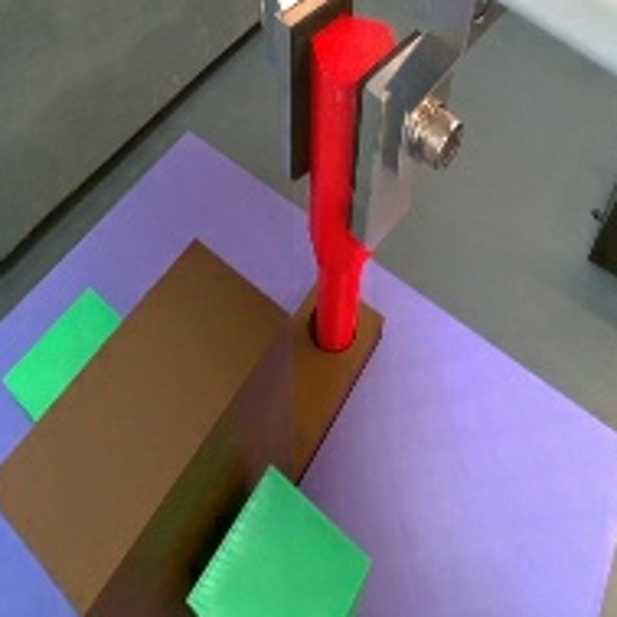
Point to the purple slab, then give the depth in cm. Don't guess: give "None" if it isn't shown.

(507, 468), 18.6 centimeters

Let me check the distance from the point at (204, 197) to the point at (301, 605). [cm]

It comes to 16.6 centimeters.

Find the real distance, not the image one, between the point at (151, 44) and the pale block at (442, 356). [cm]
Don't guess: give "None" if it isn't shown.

None

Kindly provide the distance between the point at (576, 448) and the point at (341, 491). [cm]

The distance is about 8.9 centimeters.

